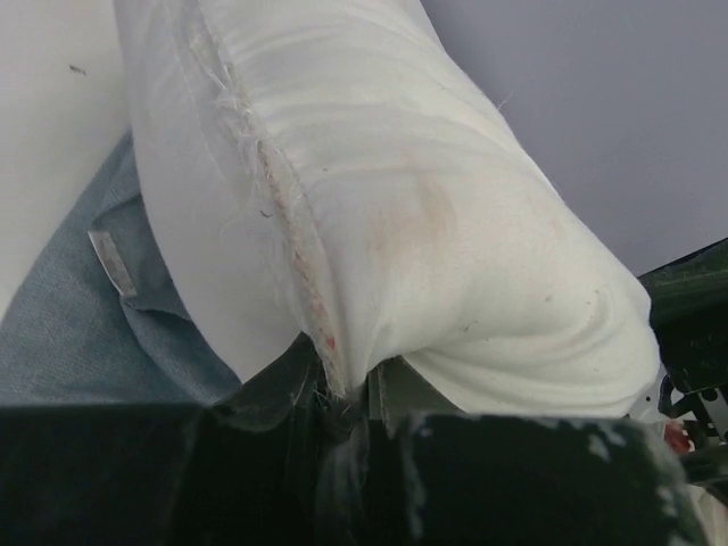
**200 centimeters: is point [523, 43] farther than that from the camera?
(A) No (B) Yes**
(A)

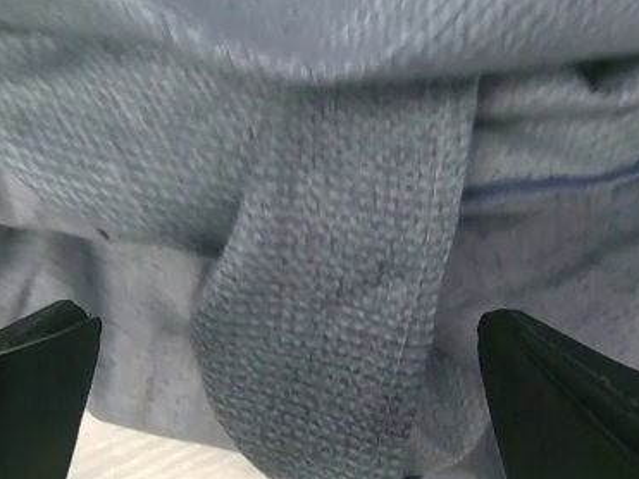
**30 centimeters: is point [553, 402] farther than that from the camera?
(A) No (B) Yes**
(A)

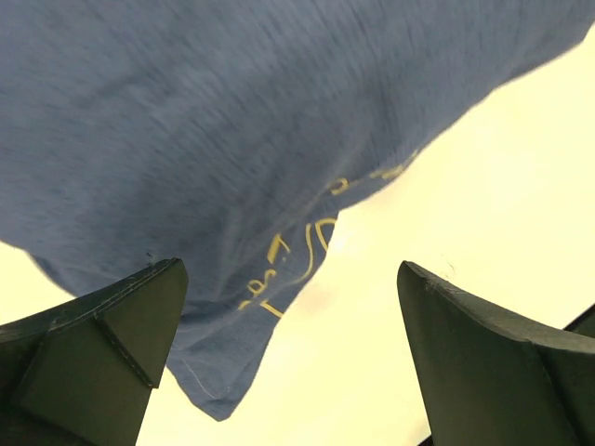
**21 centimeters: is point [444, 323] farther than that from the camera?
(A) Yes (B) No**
(B)

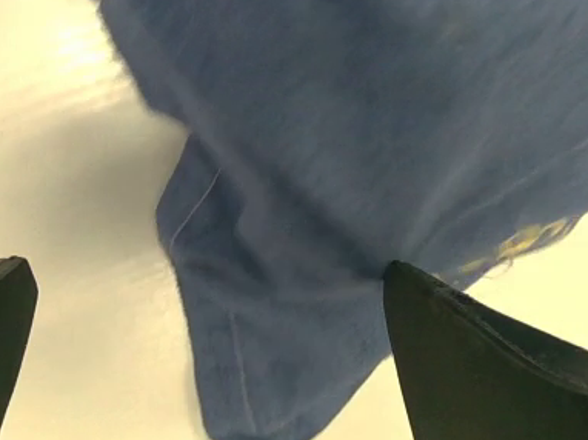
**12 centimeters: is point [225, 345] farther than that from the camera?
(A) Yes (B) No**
(A)

